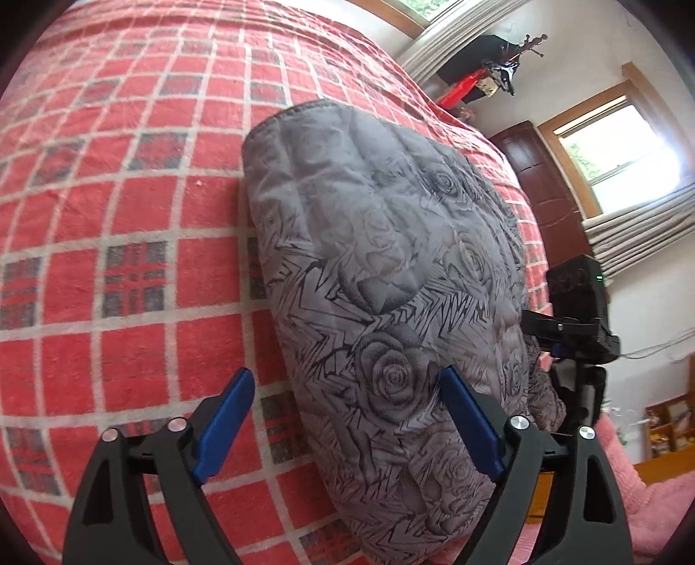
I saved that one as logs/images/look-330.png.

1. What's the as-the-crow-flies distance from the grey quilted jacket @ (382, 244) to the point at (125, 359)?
5.8 in
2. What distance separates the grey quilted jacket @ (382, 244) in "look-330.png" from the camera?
4.8 in
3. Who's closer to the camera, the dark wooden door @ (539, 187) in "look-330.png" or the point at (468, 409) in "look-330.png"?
The point at (468, 409) in "look-330.png"
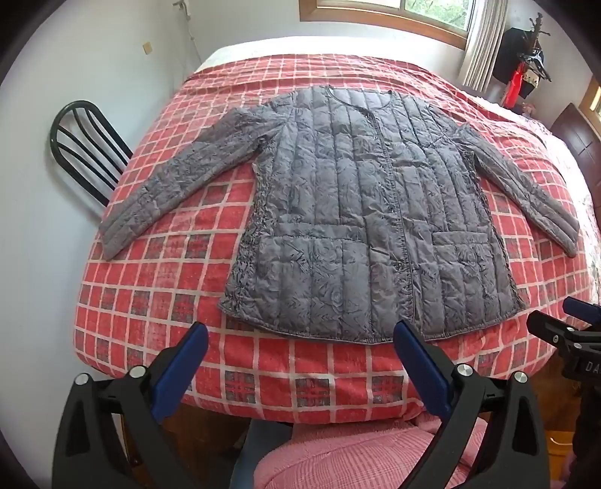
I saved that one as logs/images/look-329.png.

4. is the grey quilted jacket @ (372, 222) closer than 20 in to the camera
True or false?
True
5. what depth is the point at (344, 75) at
20.7 in
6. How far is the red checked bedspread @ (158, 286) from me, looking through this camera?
12.6 in
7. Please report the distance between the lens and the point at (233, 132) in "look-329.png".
16.4 in
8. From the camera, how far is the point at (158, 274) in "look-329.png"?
12.9 in
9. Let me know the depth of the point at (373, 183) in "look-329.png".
13.1 in
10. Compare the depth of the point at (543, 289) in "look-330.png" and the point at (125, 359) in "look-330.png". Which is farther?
The point at (543, 289) in "look-330.png"
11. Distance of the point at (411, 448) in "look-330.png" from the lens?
4.2 in
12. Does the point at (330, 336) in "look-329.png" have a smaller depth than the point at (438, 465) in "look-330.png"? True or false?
False
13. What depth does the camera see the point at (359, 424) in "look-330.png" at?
4.3 in
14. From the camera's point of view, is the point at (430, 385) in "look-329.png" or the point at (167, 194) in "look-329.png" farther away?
The point at (167, 194) in "look-329.png"
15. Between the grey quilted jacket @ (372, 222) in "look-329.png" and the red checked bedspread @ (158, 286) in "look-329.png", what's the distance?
13.5 in
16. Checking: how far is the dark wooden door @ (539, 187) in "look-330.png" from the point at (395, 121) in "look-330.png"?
86.8 in
